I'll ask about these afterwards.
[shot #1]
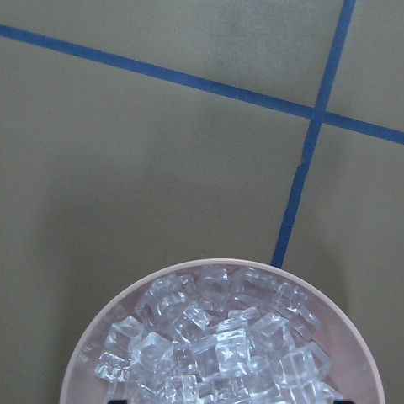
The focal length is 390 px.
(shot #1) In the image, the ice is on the right.
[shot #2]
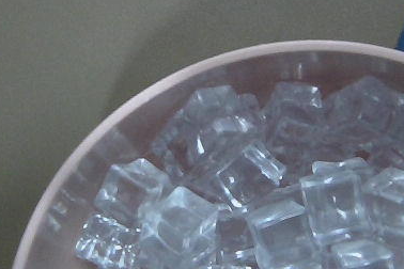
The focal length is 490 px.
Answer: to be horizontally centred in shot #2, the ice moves right.
